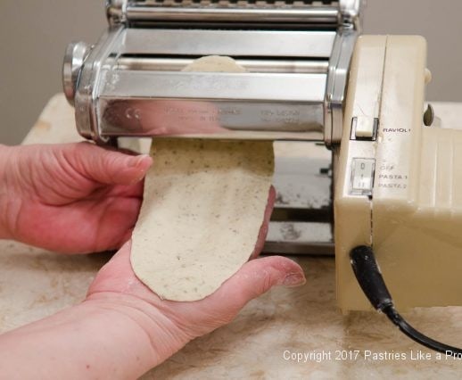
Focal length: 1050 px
Compute the depth of the cracker bread dough at (201, 209) in camera coordinates. Give it in m. 0.751 meters
point (394, 232) or point (201, 75) nearer to camera point (394, 232)
Give the depth of the metal knob at (73, 68) relative to the camera. Give it in m. 0.752 meters
Estimate how far from the lens point (428, 194) is. Give it in m. 0.638 meters
Is point (404, 285) more than 1 meter from where the picture was taken? no
